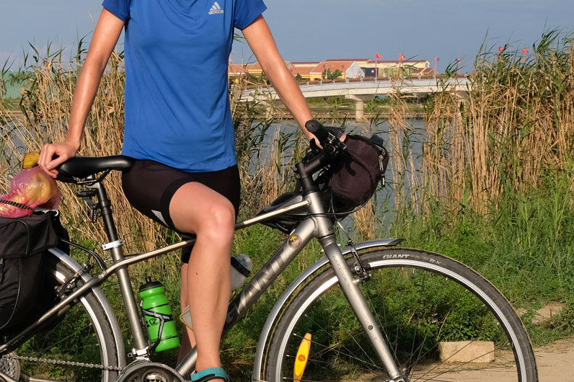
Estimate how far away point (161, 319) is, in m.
3.666
